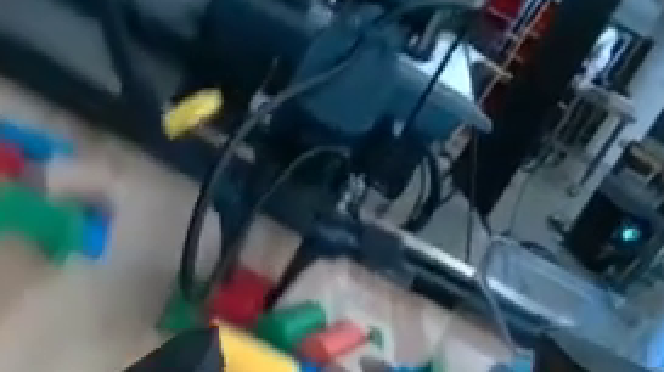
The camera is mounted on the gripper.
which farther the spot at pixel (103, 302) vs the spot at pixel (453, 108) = the spot at pixel (453, 108)
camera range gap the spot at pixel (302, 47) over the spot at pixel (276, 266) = 42cm
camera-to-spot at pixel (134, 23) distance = 110cm
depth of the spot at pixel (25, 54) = 81cm
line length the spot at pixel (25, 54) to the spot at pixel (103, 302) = 41cm
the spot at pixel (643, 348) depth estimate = 218cm
